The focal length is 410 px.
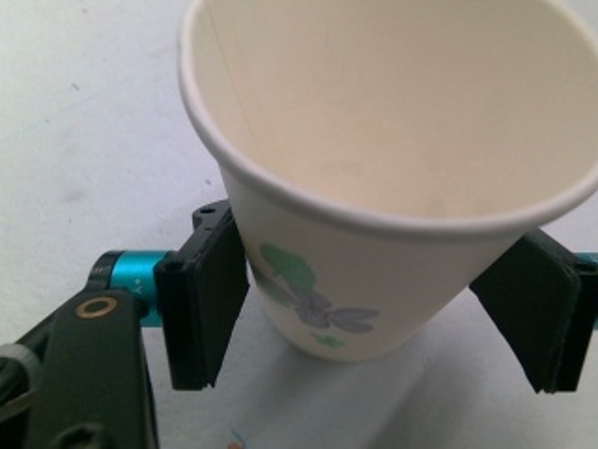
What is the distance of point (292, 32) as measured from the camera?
7.7 centimetres

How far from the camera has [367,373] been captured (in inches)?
4.44

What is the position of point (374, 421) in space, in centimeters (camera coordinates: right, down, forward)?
(2.0, 5.2, 10.5)

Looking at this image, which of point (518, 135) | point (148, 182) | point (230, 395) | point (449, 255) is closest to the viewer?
point (449, 255)

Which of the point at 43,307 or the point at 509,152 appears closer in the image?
the point at 509,152

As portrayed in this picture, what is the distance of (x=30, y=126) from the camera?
0.17 m

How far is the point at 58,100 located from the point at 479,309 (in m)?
0.19

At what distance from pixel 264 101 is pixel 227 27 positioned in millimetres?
17

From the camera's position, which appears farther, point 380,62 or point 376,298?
point 380,62

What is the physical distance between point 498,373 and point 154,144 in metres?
0.15

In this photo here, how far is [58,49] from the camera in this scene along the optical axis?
0.21 metres

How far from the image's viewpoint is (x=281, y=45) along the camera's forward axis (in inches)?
3.07

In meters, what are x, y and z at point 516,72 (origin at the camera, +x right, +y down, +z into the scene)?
(0.039, -0.027, 0.069)

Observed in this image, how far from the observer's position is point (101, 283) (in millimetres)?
79

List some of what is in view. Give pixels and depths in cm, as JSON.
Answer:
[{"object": "cup", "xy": [395, 188], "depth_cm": 9.8}]

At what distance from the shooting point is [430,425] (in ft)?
0.34

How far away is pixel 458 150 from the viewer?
0.08 meters
